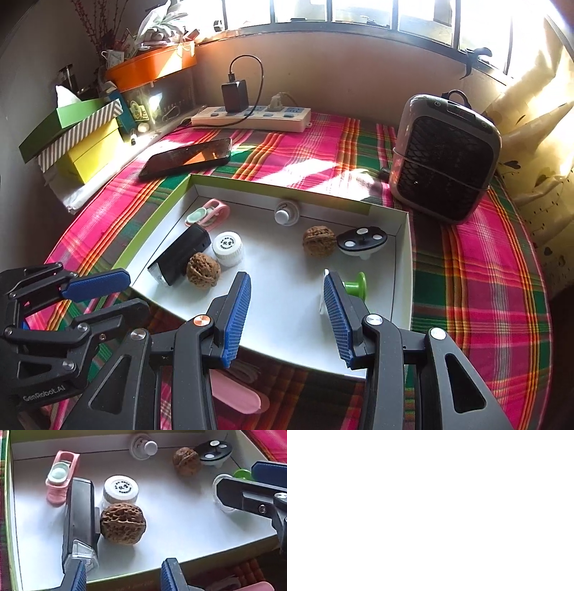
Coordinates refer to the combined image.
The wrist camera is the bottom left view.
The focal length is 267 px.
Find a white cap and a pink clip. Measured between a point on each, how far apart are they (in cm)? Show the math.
White cap: at (121, 490), depth ≈ 20.1 cm
Pink clip: at (62, 475), depth ≈ 19.6 cm
Difference in the image plane ≈ 4.5 cm
Depth difference = 20.1 - 19.6 = 0.5 cm
Total distance = √(difference in the image plane² + depth difference²) = √(4.5² + 0.5²) = 4.5 cm
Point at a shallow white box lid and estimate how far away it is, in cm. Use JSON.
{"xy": [36, 577], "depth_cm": 16.2}
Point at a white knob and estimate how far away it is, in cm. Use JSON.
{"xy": [148, 448], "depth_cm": 23.5}
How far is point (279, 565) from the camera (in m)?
0.20
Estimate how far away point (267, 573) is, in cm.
19.5
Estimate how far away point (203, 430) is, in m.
0.28
